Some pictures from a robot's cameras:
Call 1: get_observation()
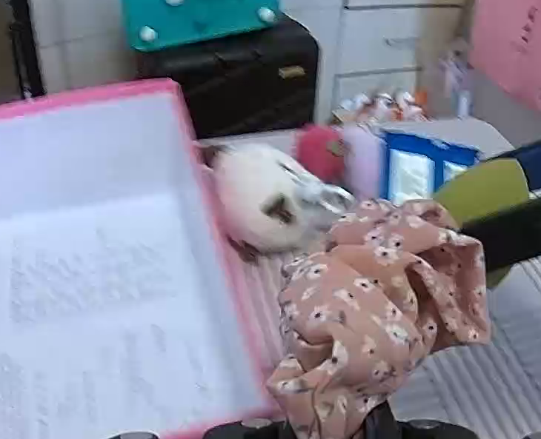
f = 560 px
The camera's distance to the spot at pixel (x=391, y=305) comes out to 11.3 cm.
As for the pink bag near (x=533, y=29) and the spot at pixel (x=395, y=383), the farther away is the pink bag near (x=533, y=29).
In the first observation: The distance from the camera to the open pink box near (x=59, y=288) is 37.3 cm.
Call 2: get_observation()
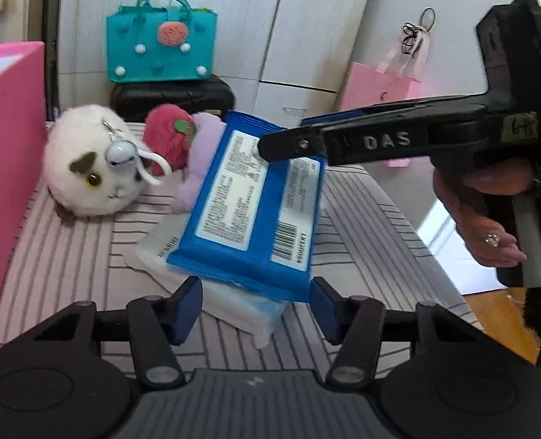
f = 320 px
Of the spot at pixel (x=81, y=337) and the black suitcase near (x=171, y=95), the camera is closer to the spot at pixel (x=81, y=337).
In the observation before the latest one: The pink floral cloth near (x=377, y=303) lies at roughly 11.2 cm from the camera.
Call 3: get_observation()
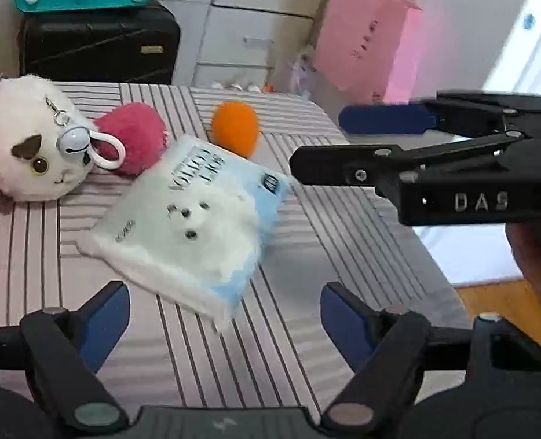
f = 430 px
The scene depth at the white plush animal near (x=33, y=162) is 20.9 cm.
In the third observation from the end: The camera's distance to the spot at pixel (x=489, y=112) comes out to 123.4 cm.
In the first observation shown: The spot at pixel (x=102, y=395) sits 31.0 cm from the camera.
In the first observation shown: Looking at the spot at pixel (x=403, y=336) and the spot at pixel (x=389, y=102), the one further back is the spot at pixel (x=389, y=102).
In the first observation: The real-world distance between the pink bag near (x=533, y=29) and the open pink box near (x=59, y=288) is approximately 97.9 cm.
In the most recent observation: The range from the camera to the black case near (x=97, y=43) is 75.1 cm.
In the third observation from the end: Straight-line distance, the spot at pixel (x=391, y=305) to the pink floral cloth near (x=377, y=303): 0.3 cm.
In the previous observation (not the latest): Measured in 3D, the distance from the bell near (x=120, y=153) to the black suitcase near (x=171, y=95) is 66.0 cm.
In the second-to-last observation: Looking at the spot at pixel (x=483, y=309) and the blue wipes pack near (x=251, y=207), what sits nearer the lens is the blue wipes pack near (x=251, y=207).
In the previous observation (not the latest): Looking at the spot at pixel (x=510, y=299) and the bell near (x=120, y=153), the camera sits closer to the bell near (x=120, y=153).
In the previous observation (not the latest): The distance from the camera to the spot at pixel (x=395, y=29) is 83.4 cm.
